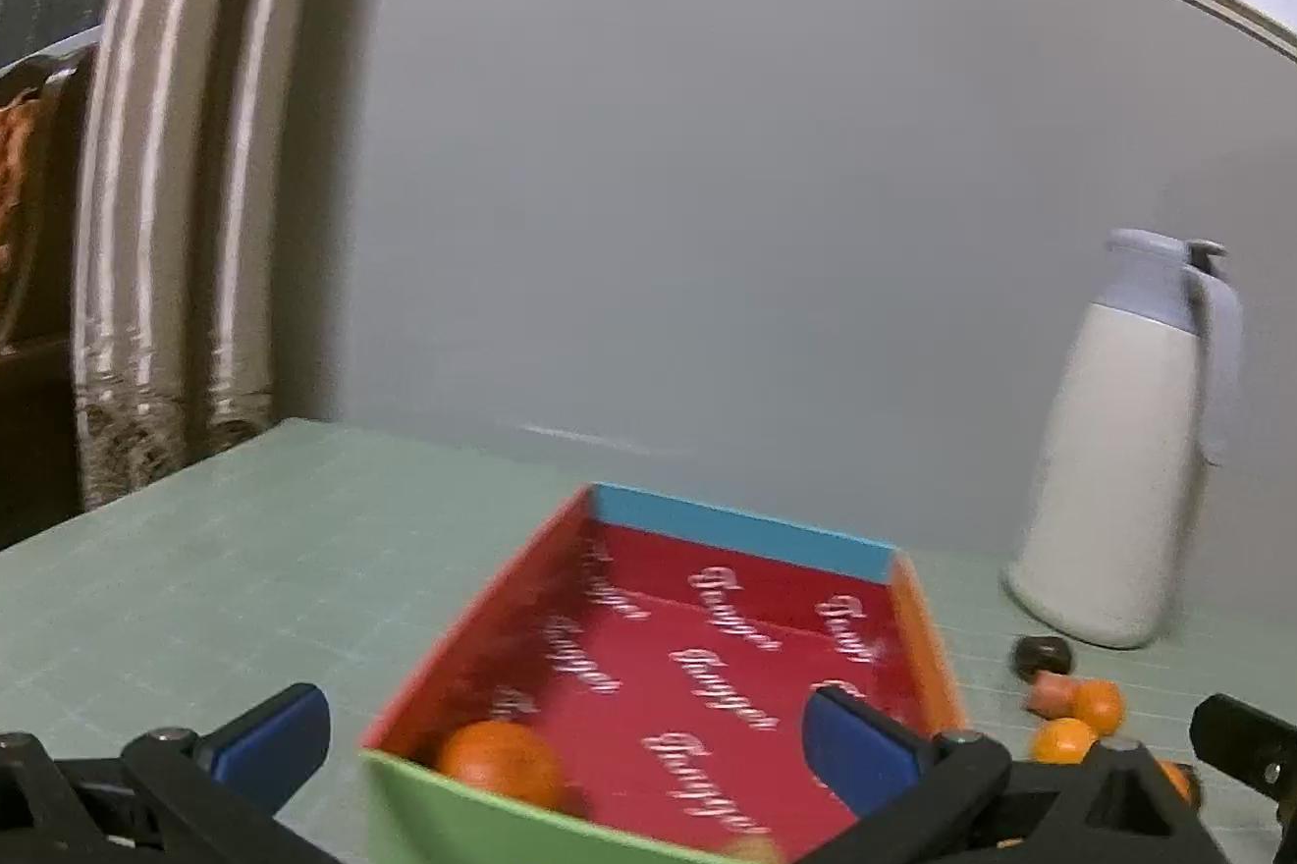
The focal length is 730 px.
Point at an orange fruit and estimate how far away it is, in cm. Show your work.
Pixel: (503, 759)
Edges: (444, 741), (562, 774)
Span in pixels = sqrt((562 - 444)^2 + (774 - 741)^2) = 123 px
True span ≈ 3.6 cm
Depth = focal length * true span / span in pixels = 730 * 3.6 / 123 = 21.4 cm
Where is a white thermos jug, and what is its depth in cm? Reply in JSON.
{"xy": [1141, 413], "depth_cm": 33.8}
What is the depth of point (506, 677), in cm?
28.5
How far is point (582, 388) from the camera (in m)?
0.603
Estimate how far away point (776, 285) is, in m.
0.532
